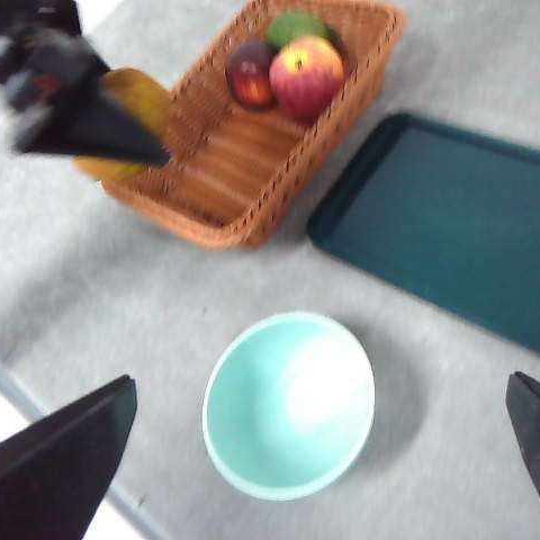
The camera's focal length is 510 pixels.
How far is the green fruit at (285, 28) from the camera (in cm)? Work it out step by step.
Physical size ≈ 6.1 cm
Opposite edges: (265, 33), (323, 21)
Size in pixels = sqrt((323 - 265)^2 + (33 - 21)^2) = 59 px
Distance from the camera = focal length * physical size / size in pixels = 510 * 6.1 / 59 = 52.7 cm
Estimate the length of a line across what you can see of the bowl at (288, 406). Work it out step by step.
Physical size ≈ 12.4 cm
Opposite edges: (288, 313), (288, 500)
Size in pixels = 500 - 313 = 187 px
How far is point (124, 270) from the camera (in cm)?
50.6
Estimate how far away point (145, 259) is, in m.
0.505
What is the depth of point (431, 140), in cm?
46.5
